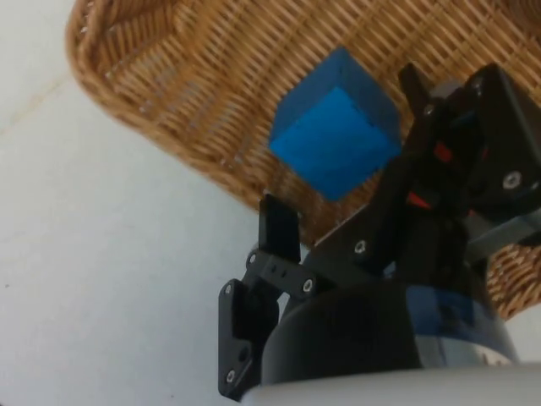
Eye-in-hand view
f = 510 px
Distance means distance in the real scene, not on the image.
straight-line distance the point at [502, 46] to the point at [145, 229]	26.6 cm
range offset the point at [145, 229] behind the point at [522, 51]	11.6 cm
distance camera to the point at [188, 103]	29.0 cm
